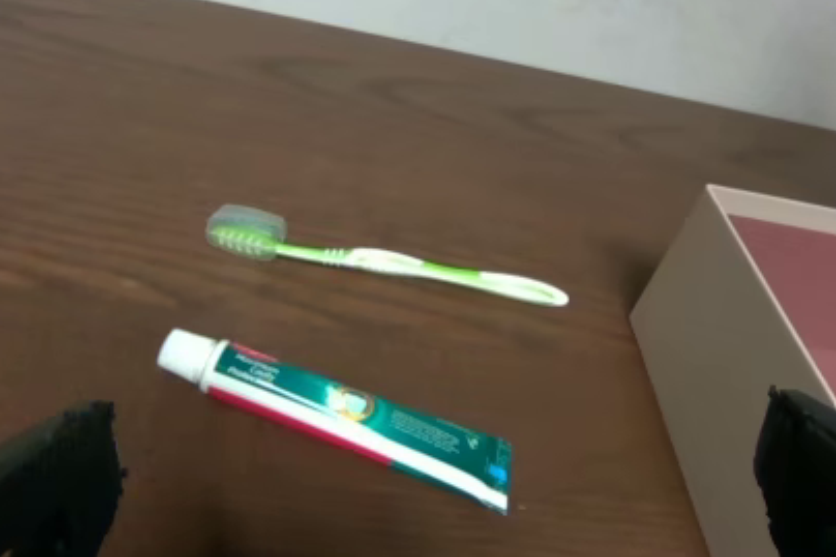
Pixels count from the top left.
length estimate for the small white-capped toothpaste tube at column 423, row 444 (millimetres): 144
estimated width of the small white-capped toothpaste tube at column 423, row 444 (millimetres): 21
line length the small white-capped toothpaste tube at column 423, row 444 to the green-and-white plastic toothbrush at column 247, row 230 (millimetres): 139
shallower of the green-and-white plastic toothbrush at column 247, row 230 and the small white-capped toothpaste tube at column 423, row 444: small white-capped toothpaste tube
